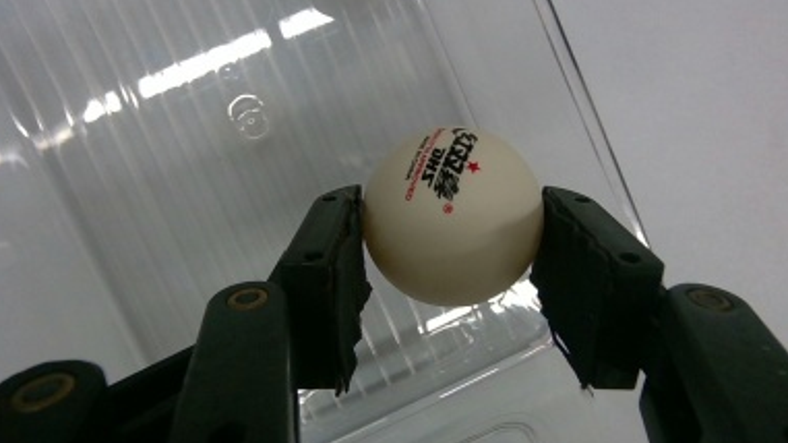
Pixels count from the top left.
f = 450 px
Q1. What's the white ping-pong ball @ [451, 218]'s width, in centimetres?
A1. approx. 3.8 centimetres

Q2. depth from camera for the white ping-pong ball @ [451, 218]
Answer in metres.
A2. approx. 0.087 metres

